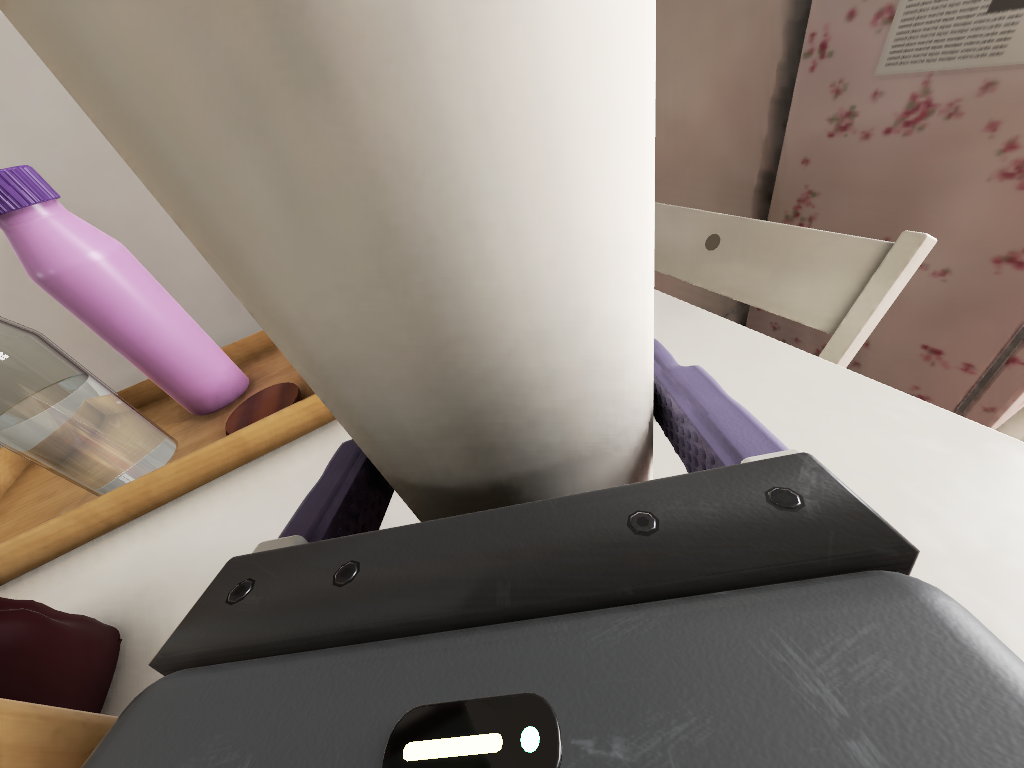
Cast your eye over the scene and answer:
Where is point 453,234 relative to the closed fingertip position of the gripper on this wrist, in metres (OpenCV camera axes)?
(-0.009, -0.020, -0.109)

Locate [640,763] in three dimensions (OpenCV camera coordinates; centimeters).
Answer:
(1.2, 3.5, 3.3)

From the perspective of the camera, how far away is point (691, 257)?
0.564m

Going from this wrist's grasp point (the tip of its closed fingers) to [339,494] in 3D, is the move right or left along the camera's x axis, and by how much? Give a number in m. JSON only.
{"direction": "left", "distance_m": 0.051}

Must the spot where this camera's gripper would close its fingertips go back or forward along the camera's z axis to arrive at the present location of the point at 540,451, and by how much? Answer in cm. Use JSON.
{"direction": "back", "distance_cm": 8.2}

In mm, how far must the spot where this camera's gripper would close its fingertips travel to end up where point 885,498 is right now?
252

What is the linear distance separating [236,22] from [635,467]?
105mm

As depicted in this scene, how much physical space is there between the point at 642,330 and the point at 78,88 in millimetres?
87

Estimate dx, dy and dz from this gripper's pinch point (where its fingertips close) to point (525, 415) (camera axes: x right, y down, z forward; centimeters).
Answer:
(0.1, 0.4, -8.8)

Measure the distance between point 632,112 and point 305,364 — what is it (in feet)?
0.213

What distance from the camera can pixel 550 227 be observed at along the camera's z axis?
48 mm

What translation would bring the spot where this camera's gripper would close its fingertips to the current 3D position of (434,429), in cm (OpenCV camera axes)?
(-1.6, 0.6, -8.8)

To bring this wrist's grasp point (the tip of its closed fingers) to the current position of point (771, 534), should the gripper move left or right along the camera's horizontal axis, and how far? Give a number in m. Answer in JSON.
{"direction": "right", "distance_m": 0.034}

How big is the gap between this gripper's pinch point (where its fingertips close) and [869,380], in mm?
317

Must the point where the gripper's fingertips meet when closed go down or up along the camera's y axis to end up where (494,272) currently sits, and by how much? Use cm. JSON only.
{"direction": "up", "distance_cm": 1.7}

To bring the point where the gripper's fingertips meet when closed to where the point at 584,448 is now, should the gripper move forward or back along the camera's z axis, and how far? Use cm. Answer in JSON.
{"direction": "back", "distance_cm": 7.6}

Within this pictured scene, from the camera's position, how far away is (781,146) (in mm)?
1007

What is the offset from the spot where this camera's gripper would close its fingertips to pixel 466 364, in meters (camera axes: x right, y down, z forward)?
(-0.009, -0.005, -0.097)

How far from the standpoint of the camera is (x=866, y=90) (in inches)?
29.42

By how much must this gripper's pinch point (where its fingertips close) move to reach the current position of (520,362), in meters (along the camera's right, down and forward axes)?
(0.000, -0.005, -0.095)
